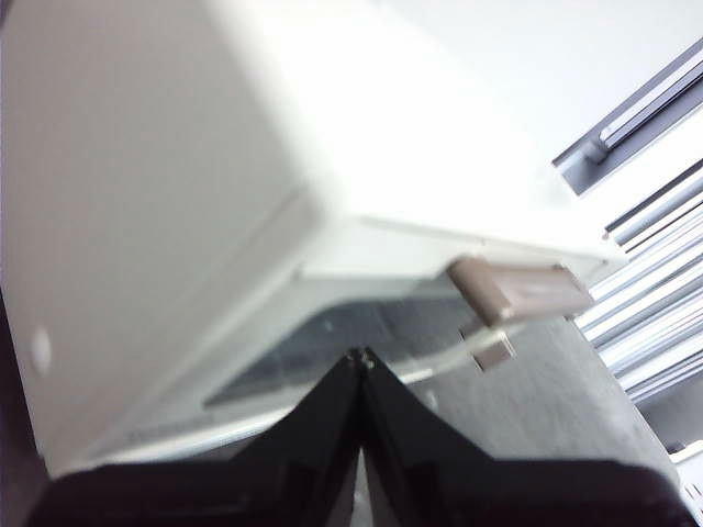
> Which is more close to camera, the point at (35, 428) or the oven located at (221, 220)?
the oven located at (221, 220)
> Of the point at (204, 76) and the handle located at (522, 290), which is a longer way from the camera?
the handle located at (522, 290)
> What's the z-distance of the point at (357, 361) from the camera? Give it in millimeters.
~119mm
